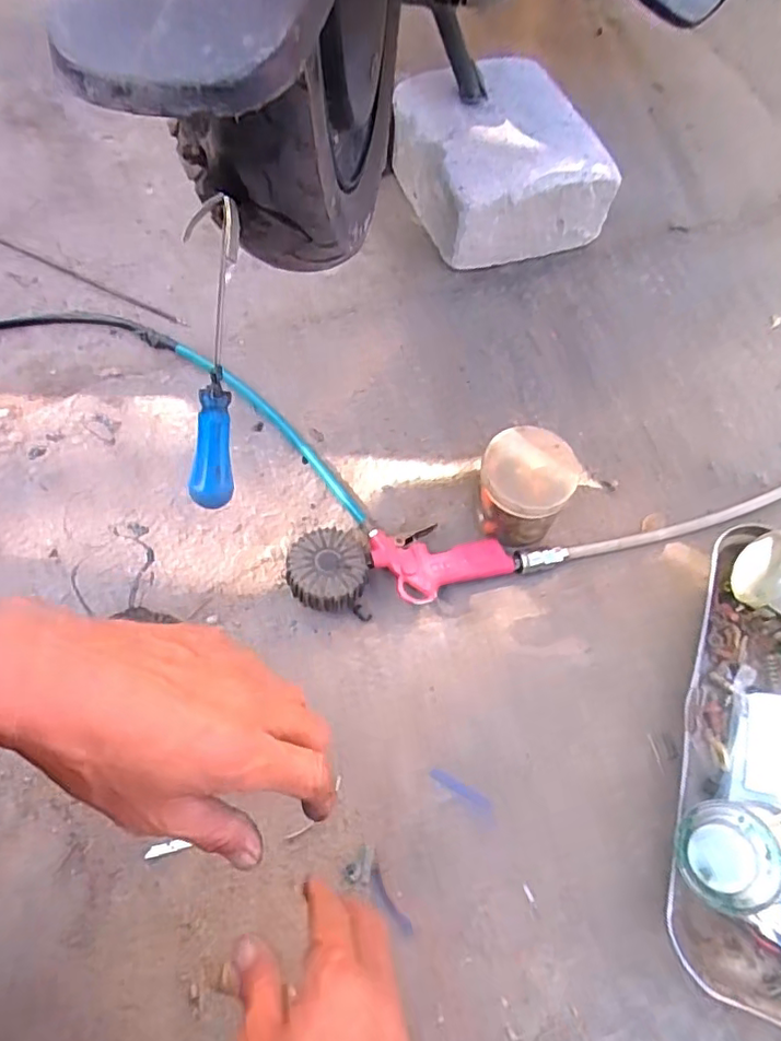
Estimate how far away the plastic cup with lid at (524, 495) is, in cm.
58.1
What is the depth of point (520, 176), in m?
0.713
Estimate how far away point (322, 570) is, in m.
0.552
